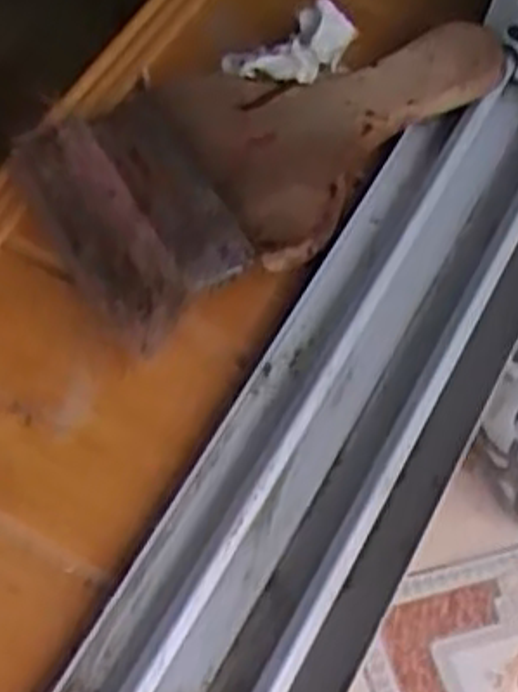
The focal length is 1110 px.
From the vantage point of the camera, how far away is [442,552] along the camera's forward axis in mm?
1269

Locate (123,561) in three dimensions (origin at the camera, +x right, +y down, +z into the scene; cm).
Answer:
(-4.2, 6.6, 34.3)

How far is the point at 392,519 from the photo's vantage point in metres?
0.37

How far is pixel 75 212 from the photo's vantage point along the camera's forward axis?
38.2 centimetres

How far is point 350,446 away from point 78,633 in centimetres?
11.2

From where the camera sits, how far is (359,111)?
41.8 cm

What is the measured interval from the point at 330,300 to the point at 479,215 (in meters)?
0.07

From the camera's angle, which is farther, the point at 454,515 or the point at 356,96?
the point at 454,515

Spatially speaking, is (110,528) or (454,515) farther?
(454,515)

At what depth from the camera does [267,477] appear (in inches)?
13.85

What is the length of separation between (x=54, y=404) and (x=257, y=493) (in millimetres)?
75

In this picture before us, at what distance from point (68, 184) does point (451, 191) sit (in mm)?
149

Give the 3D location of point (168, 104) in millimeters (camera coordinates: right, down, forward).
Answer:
(-35, -95, 431)

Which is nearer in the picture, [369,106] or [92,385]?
[92,385]

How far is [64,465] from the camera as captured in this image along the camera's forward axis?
356 mm

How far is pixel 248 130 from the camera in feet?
1.36

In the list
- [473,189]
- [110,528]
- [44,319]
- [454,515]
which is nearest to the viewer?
[110,528]

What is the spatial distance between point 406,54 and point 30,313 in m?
0.18

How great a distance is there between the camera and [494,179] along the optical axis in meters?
0.44

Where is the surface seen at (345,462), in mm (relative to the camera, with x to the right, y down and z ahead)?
(29, 39, 377)

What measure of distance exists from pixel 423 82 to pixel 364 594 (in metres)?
0.20

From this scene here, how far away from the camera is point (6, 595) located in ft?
1.08

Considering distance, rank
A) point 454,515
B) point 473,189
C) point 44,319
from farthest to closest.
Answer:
point 454,515
point 473,189
point 44,319
